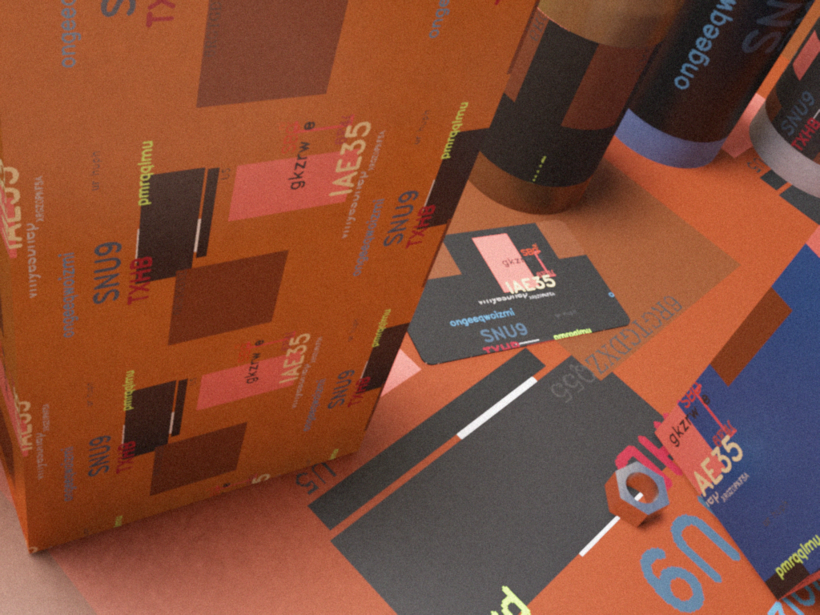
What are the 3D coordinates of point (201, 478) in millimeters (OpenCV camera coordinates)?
(-54, 44, 250)

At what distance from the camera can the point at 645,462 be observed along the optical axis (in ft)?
1.013

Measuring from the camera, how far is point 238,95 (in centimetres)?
15.7

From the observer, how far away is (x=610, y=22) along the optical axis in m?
0.313

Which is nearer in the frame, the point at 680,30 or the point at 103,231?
the point at 103,231

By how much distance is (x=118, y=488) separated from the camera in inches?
9.21

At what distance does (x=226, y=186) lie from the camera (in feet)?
0.563

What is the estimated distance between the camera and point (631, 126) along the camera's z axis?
41.8cm

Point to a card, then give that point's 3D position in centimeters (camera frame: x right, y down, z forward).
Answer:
(510, 293), at (3.6, -0.5, 34.2)

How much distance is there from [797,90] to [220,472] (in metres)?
0.311

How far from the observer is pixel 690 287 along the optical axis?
1.220 ft

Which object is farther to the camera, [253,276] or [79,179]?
[253,276]

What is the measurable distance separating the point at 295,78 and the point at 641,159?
0.287 metres

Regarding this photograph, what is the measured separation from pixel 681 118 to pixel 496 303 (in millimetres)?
132

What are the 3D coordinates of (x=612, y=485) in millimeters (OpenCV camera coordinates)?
(62, 54, 293)

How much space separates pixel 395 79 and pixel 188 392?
89 mm

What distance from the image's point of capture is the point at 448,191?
8.07 inches

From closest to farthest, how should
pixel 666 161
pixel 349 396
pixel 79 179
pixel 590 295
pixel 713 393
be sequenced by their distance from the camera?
pixel 79 179 < pixel 349 396 < pixel 713 393 < pixel 590 295 < pixel 666 161
